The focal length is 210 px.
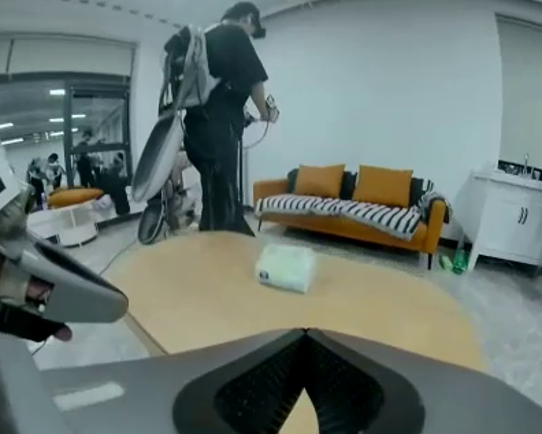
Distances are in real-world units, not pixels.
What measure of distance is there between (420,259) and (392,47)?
203.9cm

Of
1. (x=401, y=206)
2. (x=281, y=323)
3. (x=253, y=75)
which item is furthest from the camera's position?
(x=401, y=206)

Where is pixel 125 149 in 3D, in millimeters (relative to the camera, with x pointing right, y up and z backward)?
(-2151, 979, -2734)

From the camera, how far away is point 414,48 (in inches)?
53.09

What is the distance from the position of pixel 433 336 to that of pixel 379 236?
123.6 centimetres

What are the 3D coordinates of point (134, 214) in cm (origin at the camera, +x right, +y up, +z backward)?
(-200.6, 5.5, -284.7)

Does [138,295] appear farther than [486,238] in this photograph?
No

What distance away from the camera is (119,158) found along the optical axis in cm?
270.5

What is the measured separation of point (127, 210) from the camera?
9.085 feet

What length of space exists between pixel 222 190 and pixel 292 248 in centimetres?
70.0

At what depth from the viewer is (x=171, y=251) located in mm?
695

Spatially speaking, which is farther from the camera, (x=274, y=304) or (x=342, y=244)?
(x=342, y=244)

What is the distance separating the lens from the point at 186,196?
233.0 cm

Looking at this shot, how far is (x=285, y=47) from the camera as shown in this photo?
7.026 ft

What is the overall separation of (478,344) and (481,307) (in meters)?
1.075

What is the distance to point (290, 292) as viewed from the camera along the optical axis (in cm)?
45.6

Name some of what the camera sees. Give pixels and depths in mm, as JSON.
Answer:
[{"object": "table", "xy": [414, 305], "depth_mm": 357}]

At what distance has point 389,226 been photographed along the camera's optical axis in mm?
1300
